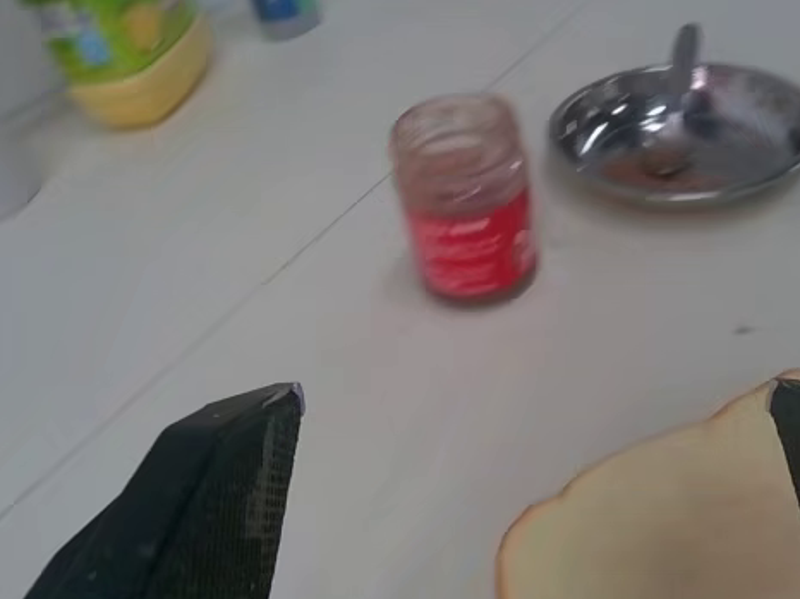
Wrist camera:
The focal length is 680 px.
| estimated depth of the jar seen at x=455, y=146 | 26.9 cm |
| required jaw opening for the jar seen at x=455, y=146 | 5.1 cm |
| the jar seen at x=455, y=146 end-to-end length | 8.8 cm |
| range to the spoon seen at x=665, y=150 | 38.3 cm |
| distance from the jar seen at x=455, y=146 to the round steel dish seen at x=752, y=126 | 20.0 cm |
